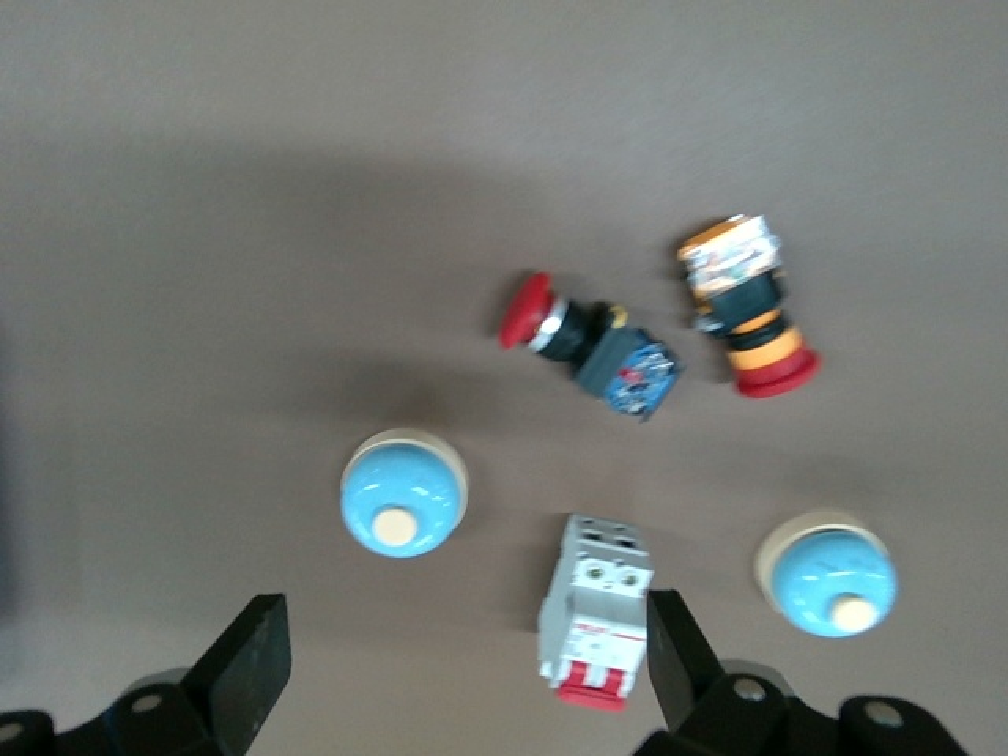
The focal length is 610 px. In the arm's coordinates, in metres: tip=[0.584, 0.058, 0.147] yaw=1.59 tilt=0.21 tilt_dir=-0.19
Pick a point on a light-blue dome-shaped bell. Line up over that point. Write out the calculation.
Light-blue dome-shaped bell: at (824, 567)
Where the gripper would land: (495, 404)
Gap right in the image ~ 0.164 m
Gap up in the image ~ -0.077 m
Image right, in the arm's axes = (cos(yaw), sin(yaw)) = (cos(1.59), sin(1.59)) = (-0.019, 1.000)
Image up, in the arm's axes = (-sin(yaw), cos(yaw)) = (-1.000, -0.019)
Move = gap right * image right + gap up * image up = 0.164 * (-0.019, 1.000) + (-0.077) * (-1.000, -0.019) = (0.074, 0.165) m
New position = tip + move = (0.584, 0.058) + (0.074, 0.165) = (0.658, 0.223) m
Distance to move = sqrt(0.074**2 + 0.165**2) = 0.181 m
Lined up before moving (within 0.02 m)? 0.181 >= 0.02, so no
